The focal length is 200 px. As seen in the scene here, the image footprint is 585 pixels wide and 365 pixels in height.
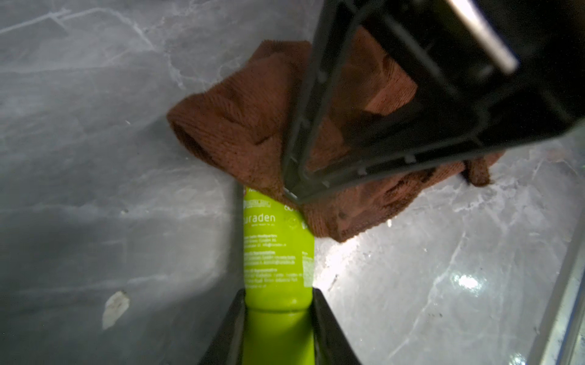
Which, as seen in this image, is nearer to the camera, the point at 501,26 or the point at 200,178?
the point at 501,26

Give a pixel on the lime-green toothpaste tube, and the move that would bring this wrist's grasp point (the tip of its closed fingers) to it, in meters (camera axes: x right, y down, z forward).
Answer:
(278,253), offset (-0.003, -0.023, -0.009)

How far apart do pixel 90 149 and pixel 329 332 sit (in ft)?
0.414

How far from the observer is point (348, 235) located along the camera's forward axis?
0.106 m

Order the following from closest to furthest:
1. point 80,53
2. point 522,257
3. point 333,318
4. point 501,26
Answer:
point 501,26, point 333,318, point 80,53, point 522,257

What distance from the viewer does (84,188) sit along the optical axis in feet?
0.302

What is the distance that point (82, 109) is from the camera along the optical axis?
0.323ft

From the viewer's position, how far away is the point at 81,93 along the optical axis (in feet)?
0.327

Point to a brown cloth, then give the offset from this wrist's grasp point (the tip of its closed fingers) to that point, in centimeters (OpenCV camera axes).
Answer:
(241,126), offset (-1.9, -7.3, -0.7)

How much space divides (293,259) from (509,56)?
0.277 ft

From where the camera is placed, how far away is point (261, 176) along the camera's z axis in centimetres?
8.9

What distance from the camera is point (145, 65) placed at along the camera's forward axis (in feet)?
0.361

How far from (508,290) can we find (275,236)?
6.81 inches

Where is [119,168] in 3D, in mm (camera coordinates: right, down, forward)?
(-79, -6, 97)

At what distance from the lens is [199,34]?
0.121 meters

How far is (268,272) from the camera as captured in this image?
8.4cm

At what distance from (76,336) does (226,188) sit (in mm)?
80

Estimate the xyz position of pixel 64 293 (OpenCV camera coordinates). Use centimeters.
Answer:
(-9.0, 4.2, 8.3)
